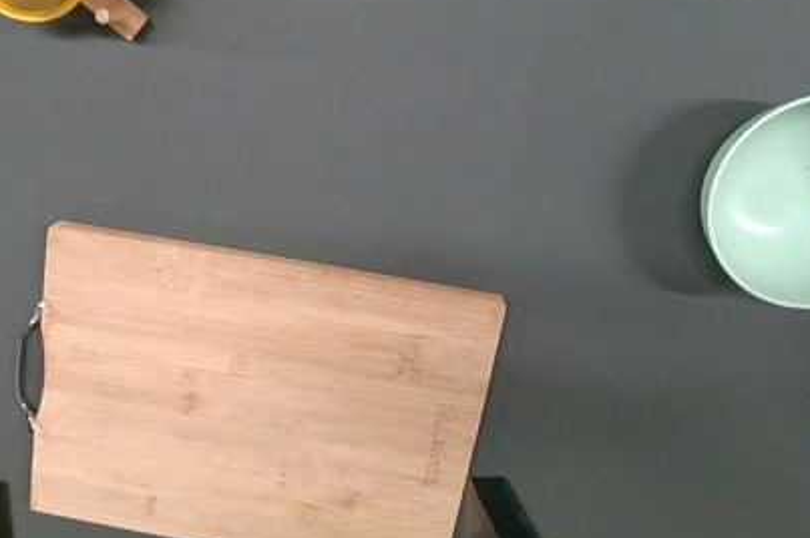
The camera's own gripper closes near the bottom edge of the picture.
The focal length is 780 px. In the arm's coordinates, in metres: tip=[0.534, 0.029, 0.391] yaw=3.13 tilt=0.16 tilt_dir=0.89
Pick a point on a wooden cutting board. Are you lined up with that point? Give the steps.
Wooden cutting board: at (248, 402)
Going straight down, the gripper lands at: (333, 204)
Gap right in the picture ≈ -0.063 m
Gap up in the picture ≈ -0.149 m
Picture right, in the arm's axes = (cos(yaw), sin(yaw)) = (cos(3.13), sin(3.13)) = (-1.000, 0.012)
Picture up, in the arm's axes = (-sin(yaw), cos(yaw)) = (-0.012, -1.000)
Move = gap right * picture right + gap up * picture up = -0.063 * (-1.000, 0.012) + (-0.149) * (-0.012, -1.000) = (0.065, 0.148) m
Target = tip + move = (0.534, 0.029) + (0.065, 0.148) = (0.599, 0.177) m
Length of the move = sqrt(0.065^2 + 0.148^2) = 0.162 m
Lined up (within 0.02 m)? 0.162 >= 0.02, so no
